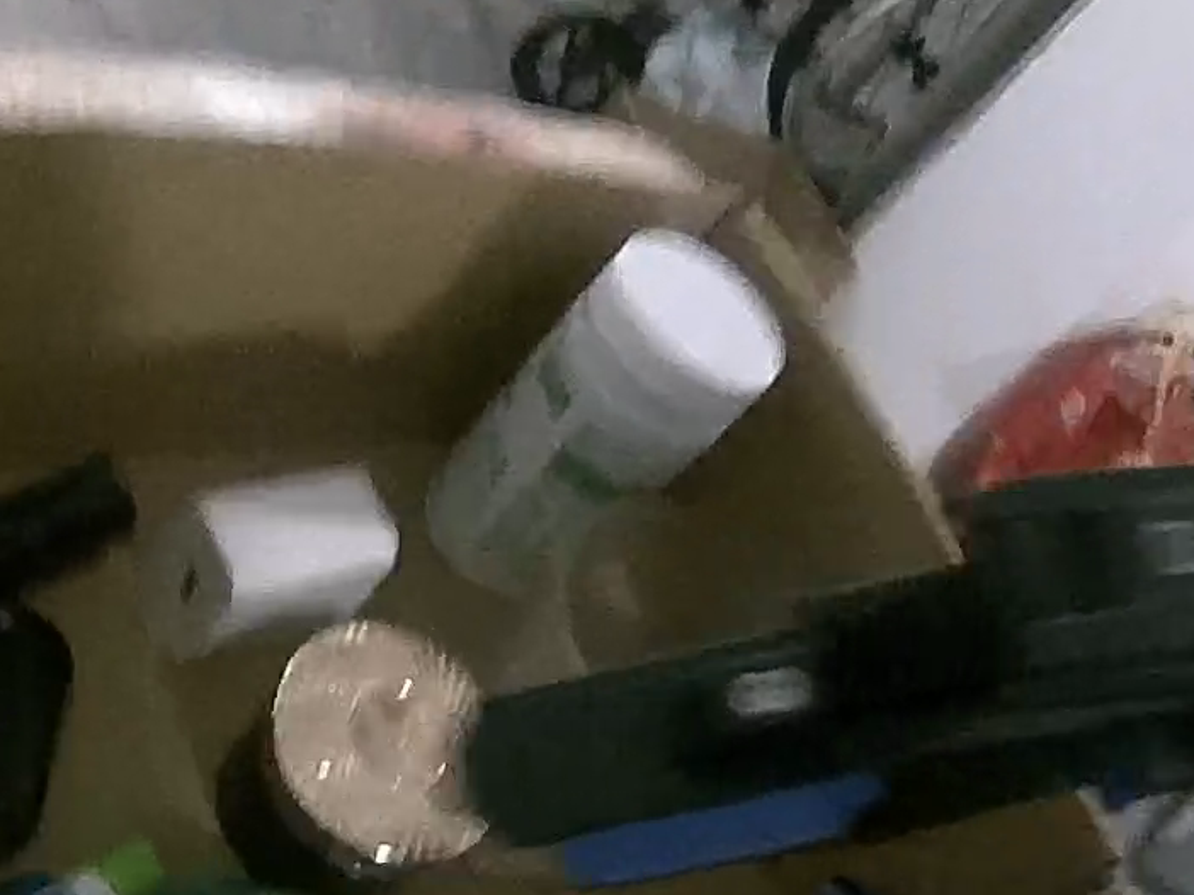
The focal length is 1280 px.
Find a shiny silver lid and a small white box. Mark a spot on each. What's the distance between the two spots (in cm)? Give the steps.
Shiny silver lid: pixel (380, 735), depth ~ 29.8 cm
Small white box: pixel (286, 548), depth ~ 31.2 cm
Offset in the image plane ~ 5.0 cm
Depth offset = 31.2 - 29.8 = 1.4 cm
Total distance = sqrt(offset in the image plane**2 + depth offset**2) = sqrt(5.0**2 + 1.4**2) = 5.2 cm
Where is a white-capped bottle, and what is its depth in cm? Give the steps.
Location: (601, 404)
Edges: (527, 359), (667, 484)
Size in pixels = sqrt((667 - 527)**2 + (484 - 359)**2) = 188 px
Physical size ~ 5.3 cm
Depth = focal length * physical size / size in pixels = 1280 * 5.3 / 188 = 36.1 cm
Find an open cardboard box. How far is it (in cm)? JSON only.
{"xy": [22, 319], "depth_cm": 28.7}
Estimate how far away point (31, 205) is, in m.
0.259
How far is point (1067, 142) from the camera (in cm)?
127.7
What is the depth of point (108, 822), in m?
0.307
